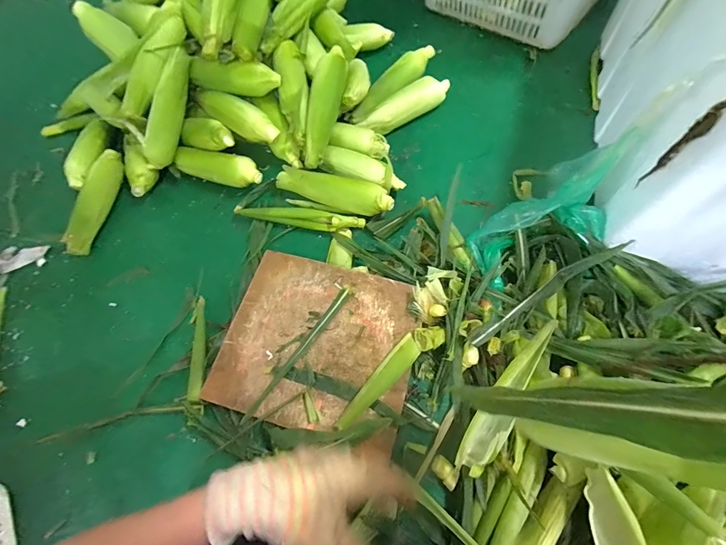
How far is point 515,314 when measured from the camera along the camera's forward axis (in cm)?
46.9

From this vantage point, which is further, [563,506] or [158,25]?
[158,25]

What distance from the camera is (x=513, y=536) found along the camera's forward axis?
386 millimetres

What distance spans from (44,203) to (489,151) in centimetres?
96.7

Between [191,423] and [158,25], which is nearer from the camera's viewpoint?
[191,423]

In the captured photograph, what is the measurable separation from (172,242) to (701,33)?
844 millimetres

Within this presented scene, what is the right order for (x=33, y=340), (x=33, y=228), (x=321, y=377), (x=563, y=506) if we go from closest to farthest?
(x=563, y=506)
(x=321, y=377)
(x=33, y=340)
(x=33, y=228)

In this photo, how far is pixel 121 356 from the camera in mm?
567

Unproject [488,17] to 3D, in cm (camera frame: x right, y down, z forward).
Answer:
(29.2, -58.9, 76.7)

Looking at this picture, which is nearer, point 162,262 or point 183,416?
point 183,416

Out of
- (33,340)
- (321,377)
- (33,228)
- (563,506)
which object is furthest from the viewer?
(33,228)

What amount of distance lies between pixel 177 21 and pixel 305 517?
2.752 feet

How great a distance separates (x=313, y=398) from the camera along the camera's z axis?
1.595 ft

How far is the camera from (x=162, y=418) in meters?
0.509

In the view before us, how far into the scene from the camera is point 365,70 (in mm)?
695

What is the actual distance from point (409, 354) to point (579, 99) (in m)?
0.638

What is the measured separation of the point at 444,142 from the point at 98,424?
78.1cm

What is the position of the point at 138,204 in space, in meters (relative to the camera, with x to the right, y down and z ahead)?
(-0.467, -0.141, 0.686)

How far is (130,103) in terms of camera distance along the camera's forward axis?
62.4 centimetres

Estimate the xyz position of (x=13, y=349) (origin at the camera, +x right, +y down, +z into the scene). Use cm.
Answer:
(-61.9, 13.7, 58.4)

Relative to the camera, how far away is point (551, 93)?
27.41 inches

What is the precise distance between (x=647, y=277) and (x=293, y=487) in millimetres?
527

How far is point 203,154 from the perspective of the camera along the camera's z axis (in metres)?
0.664
